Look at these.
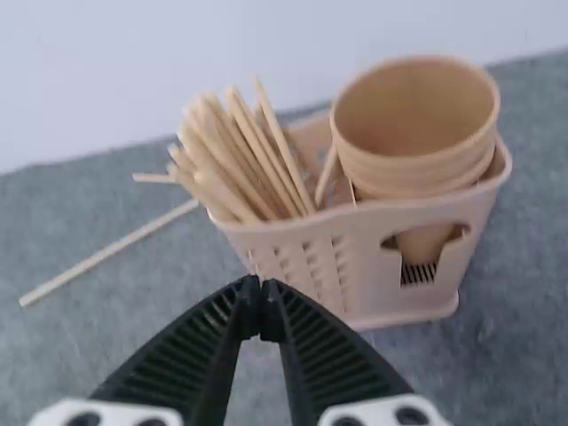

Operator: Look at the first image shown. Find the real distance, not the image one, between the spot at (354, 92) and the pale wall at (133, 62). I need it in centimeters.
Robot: Estimated: 32.4 centimeters.
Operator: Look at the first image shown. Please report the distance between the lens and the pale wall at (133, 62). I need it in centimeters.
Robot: Estimated at 43.9 centimeters.
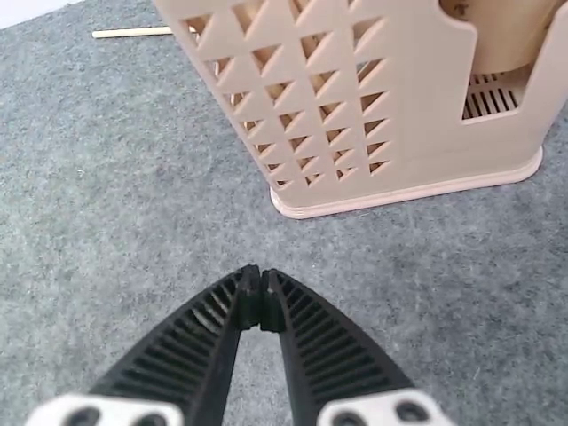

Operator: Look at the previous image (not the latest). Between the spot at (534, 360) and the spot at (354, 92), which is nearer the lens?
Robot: That's the spot at (354, 92).
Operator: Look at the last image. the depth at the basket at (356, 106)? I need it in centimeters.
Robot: Maybe 15.2 centimeters.
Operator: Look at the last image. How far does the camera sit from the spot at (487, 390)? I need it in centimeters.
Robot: About 16.8 centimeters.
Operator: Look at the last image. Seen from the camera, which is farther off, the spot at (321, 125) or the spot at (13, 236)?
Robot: The spot at (13, 236) is farther.
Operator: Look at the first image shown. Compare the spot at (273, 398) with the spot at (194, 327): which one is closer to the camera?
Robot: the spot at (194, 327)
